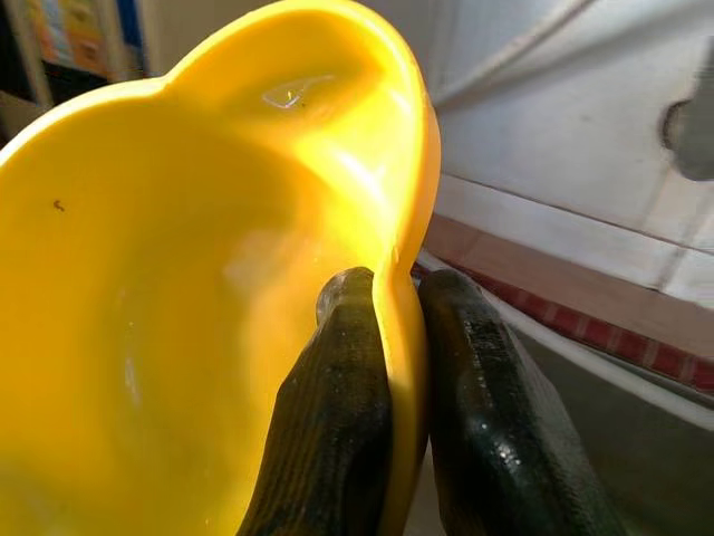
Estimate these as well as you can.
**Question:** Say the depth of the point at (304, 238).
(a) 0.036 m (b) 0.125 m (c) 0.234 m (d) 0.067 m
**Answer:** b

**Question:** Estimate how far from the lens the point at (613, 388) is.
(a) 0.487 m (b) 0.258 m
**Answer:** b

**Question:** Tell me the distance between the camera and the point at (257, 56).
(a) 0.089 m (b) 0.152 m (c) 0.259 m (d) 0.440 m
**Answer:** a

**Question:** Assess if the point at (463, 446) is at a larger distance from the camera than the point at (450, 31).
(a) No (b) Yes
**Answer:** a

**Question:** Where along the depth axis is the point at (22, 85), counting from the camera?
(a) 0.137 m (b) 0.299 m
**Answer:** b

